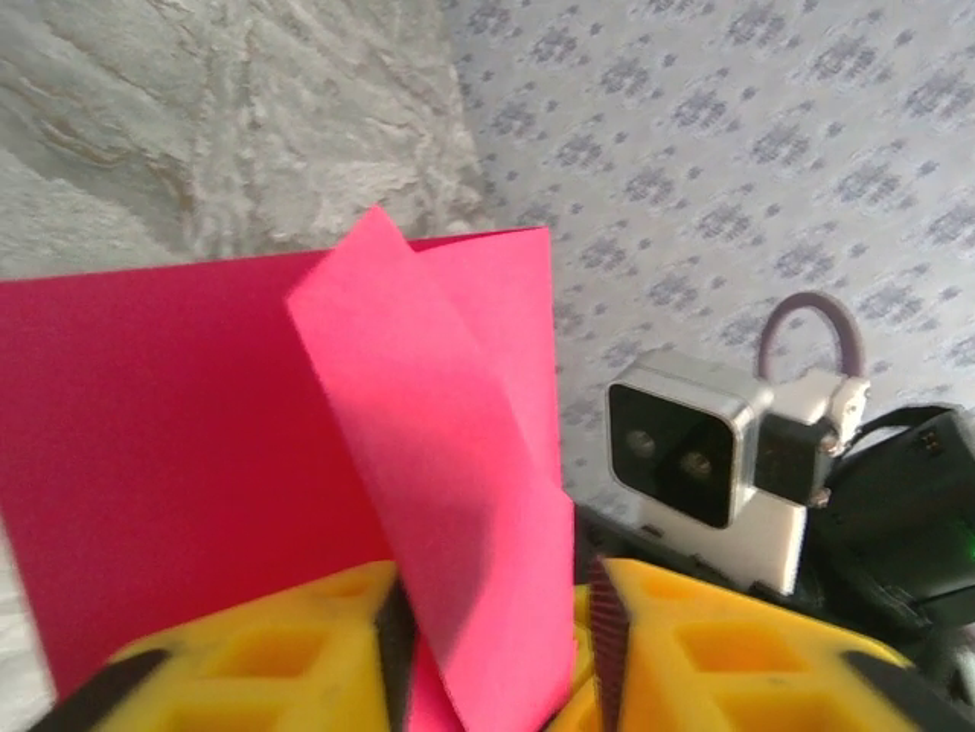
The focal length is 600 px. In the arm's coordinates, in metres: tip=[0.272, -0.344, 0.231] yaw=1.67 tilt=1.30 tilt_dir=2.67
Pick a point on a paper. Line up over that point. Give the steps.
Paper: pixel (476, 578)
Where the gripper would land: (479, 593)
Gap right in the image ≈ 0.000 m
Gap up in the image ≈ 0.002 m
Image right, in the arm's axes = (cos(yaw), sin(yaw)) = (cos(1.67), sin(1.67)) = (-0.099, 0.995)
Image up, in the arm's axes = (-sin(yaw), cos(yaw)) = (-0.995, -0.099)
Move = gap right * image right + gap up * image up = 0.000 * (-0.099, 0.995) + 0.002 * (-0.995, -0.099) = (-0.002, 0.000) m
Goal = tip + move = (0.272, -0.344) + (-0.002, 0.000) = (0.270, -0.344) m
Distance to move = sqrt((-0.002)^2 + 0.000^2) = 0.002 m
Lined up before the move (within 0.02 m)? 0.002 < 0.02, so yes
